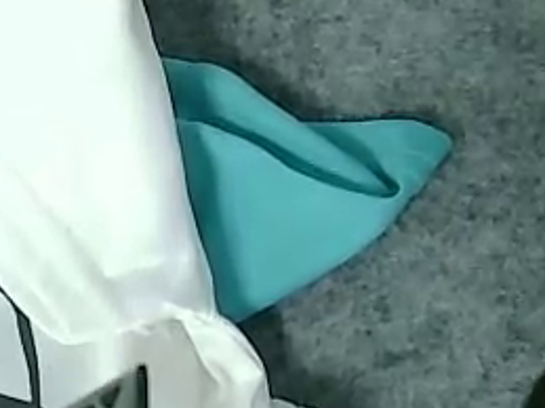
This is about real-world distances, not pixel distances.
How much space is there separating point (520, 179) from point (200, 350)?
0.334 ft

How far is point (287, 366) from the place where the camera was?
0.922ft

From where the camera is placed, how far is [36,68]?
25.5cm

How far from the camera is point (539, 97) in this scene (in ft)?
0.898

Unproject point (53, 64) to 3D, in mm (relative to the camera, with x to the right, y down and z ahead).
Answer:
(-59, -37, 253)

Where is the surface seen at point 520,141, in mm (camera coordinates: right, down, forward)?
(70, -17, 273)

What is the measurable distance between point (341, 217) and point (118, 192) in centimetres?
6.2

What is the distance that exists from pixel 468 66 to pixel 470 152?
0.083 feet

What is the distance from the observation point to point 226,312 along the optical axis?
27.5 centimetres

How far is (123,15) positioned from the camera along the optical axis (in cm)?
25.0

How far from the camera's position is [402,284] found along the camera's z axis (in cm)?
27.6

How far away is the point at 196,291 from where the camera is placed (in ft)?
0.848

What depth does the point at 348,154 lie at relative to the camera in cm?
27.3

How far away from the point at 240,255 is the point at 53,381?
64mm

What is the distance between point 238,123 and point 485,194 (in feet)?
0.240

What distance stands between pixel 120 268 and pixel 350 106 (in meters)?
0.085

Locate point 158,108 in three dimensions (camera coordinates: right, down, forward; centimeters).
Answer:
(-3.0, -2.6, 25.3)

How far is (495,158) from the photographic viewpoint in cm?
27.4
